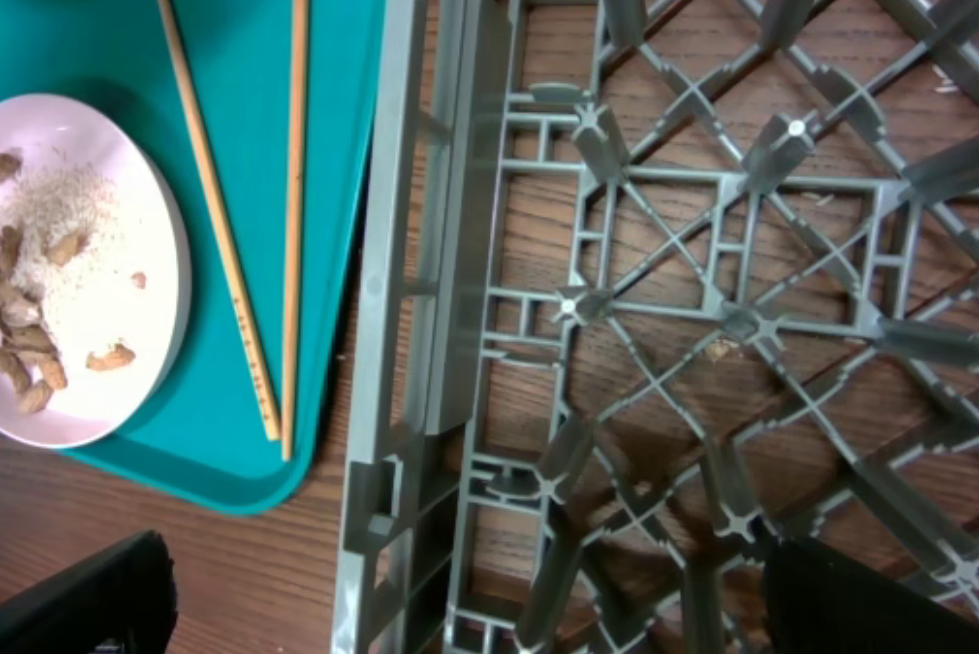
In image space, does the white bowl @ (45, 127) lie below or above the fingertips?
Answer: Above.
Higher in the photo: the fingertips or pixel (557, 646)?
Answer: The fingertips.
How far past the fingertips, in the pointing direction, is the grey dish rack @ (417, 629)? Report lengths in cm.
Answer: 10.9 centimetres.
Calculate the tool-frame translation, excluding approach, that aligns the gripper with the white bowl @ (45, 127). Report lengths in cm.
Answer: 23.3 centimetres to the left, then 3.4 centimetres up.
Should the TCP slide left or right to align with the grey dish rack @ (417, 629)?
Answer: Left.
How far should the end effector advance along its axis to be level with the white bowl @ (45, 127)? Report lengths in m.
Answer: 0.283 metres.
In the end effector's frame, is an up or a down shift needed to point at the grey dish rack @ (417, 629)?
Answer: Down.
